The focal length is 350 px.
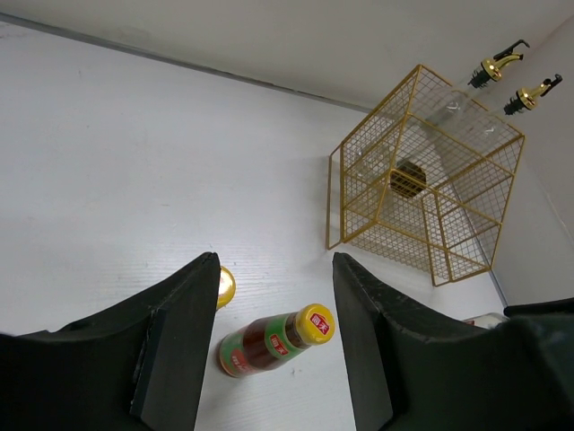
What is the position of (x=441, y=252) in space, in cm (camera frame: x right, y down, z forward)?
(31.9, 6.7, 73.2)

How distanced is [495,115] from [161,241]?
527 millimetres

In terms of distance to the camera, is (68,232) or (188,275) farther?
(68,232)

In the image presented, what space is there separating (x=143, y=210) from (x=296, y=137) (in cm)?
32.6

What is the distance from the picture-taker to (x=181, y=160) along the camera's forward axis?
20.28 inches

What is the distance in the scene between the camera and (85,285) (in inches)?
15.06

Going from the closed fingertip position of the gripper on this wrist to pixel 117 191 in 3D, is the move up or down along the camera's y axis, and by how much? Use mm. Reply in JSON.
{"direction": "up", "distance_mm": 53}

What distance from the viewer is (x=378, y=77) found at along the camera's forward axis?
0.780m

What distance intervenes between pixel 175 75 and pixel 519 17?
0.703 meters

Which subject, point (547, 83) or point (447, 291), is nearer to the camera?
point (547, 83)

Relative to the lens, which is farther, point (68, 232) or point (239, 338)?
point (68, 232)

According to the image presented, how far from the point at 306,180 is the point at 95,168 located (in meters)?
0.331

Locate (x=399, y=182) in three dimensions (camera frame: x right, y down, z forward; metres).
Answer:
(0.212, -0.073, 0.674)

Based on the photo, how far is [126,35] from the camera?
0.554m

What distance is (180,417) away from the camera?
3.75 inches

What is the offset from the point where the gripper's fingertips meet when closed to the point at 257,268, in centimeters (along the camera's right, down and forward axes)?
(-3.9, 5.2, 34.9)

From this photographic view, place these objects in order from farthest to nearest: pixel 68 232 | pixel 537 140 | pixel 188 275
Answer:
1. pixel 537 140
2. pixel 68 232
3. pixel 188 275

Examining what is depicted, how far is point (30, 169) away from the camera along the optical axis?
16.01 inches

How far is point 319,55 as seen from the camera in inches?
26.93

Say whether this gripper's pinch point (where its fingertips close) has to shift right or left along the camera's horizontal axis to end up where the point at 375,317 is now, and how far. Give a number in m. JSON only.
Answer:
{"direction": "right", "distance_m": 0.026}

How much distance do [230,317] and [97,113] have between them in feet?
1.094

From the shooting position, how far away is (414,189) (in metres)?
0.674

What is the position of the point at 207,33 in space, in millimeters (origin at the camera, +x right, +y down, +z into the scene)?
(-137, -313, 583)

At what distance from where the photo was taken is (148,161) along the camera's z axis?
0.488m

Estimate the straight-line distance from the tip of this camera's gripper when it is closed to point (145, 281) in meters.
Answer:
0.318

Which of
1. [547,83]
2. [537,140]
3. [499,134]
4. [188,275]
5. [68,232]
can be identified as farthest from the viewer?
[537,140]

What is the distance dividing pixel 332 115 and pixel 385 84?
6.47 inches
